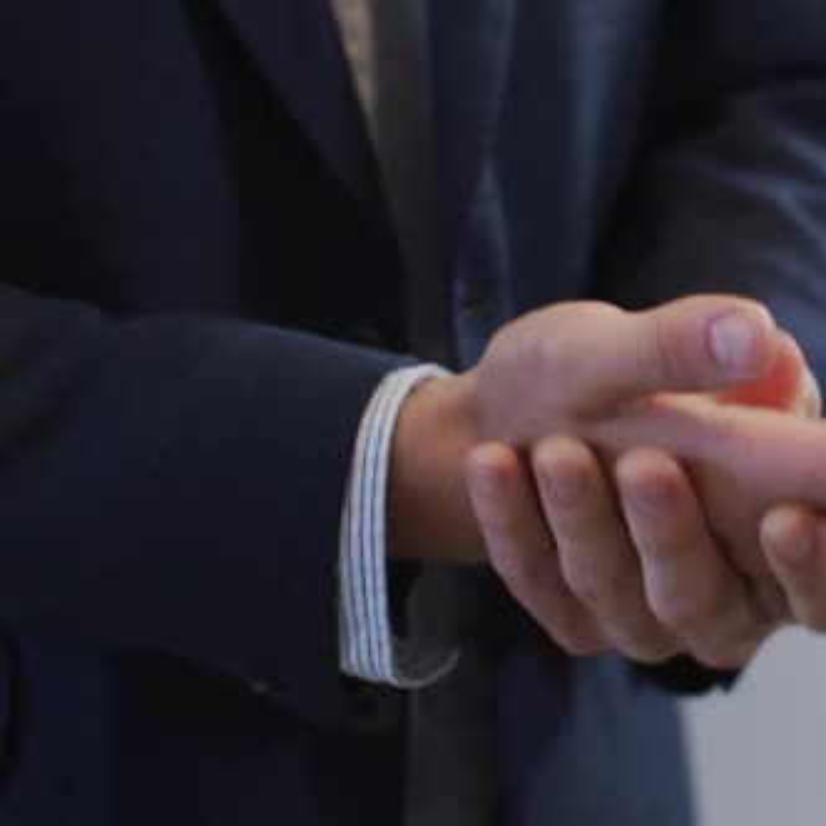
Query: Find the distance between the white shirt cuff and the camera.
Result: 75.5 cm from the camera.
